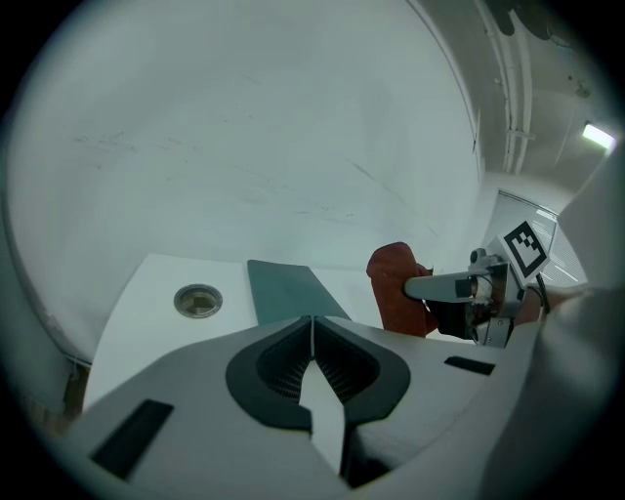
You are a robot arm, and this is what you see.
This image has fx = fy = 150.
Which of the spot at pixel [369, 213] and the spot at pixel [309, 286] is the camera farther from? The spot at pixel [369, 213].
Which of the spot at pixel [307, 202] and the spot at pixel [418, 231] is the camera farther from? The spot at pixel [418, 231].
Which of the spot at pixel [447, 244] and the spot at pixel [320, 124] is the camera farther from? The spot at pixel [447, 244].
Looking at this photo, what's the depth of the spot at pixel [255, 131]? ~230 mm.
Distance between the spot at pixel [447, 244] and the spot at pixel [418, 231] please ~892 mm.
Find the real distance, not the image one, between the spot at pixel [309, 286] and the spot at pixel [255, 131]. ~332 mm.
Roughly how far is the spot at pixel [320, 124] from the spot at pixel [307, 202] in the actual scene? ~186 mm.
